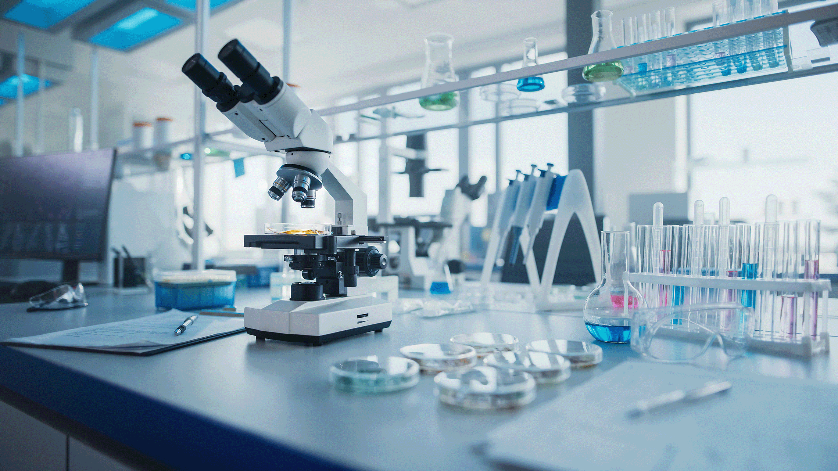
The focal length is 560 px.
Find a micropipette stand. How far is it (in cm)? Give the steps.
Position in the image: (563, 215)
Edges: (550, 309), (583, 175)
Apparent size = √((583 - 550)² + (309 - 175)²) = 138 px
Real size ≈ 22.6 cm
Distance from the camera = focal length × real size / apparent size = 560 × 22.6 / 138 = 91.7 cm
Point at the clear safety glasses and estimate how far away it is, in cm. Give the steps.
Position in the image: (691, 331)
Edges: (631, 336), (753, 326)
Apparent size = √((753 - 631)² + (336 - 326)²) = 122 px
Real size ≈ 13.9 cm
Distance from the camera = focal length × real size / apparent size = 560 × 13.9 / 122 = 63.8 cm
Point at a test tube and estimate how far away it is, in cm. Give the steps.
Position in the image: (769, 261)
Edges: (771, 194), (771, 332)
Apparent size = 332 - 194 = 138 px
Real size ≈ 16.0 cm
Distance from the camera = focal length × real size / apparent size = 560 × 16.0 / 138 = 64.9 cm
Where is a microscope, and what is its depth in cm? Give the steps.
Position in the image: (301, 178)
Edges: (236, 39), (347, 336)
Apparent size = √((347 - 236)² + (336 - 39)²) = 317 px
Real size ≈ 39.7 cm
Distance from the camera = focal length × real size / apparent size = 560 × 39.7 / 317 = 70.1 cm
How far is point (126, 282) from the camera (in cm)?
120.5
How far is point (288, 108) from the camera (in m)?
0.679
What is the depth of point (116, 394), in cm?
51.1
